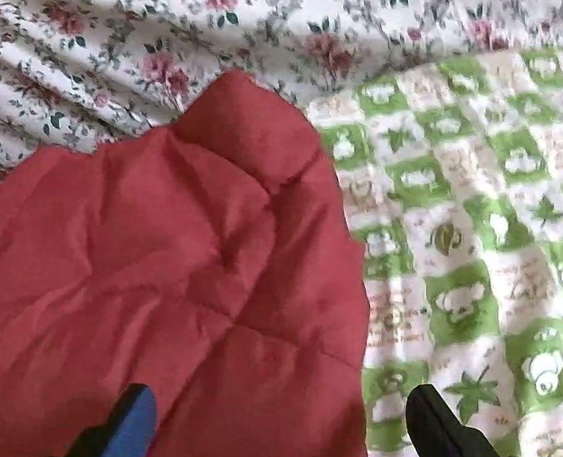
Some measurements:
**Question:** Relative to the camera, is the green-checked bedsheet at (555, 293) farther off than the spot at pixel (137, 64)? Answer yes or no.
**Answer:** No.

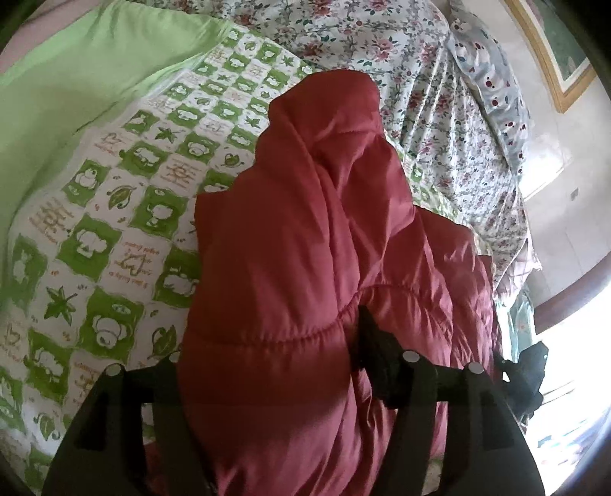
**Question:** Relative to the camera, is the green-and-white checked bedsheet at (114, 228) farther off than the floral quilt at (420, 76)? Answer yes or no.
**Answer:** No.

